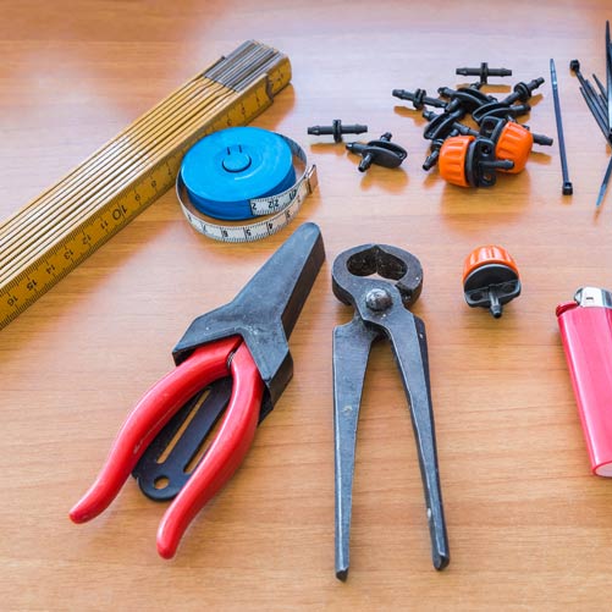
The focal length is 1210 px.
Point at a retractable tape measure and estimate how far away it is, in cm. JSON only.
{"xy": [243, 183], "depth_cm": 53.1}
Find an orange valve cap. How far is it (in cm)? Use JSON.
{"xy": [490, 279], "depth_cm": 49.3}
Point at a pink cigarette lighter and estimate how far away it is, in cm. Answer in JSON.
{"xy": [606, 385], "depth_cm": 46.5}
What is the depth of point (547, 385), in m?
0.480
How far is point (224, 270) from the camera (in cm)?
51.4
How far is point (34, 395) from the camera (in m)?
0.471
